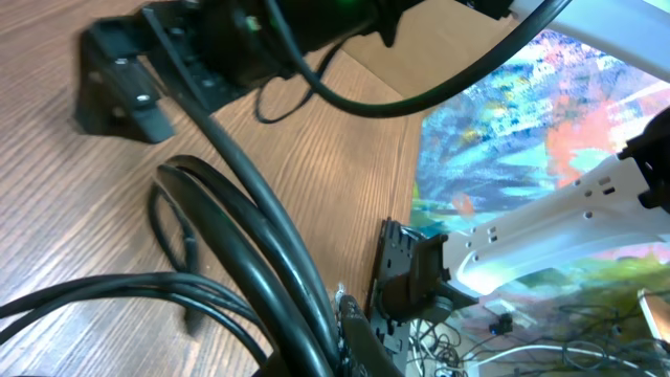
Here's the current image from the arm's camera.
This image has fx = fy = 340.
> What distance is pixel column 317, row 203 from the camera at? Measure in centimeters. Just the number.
54.6
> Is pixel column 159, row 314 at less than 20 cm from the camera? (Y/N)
N.
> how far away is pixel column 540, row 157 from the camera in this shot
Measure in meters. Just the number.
0.895
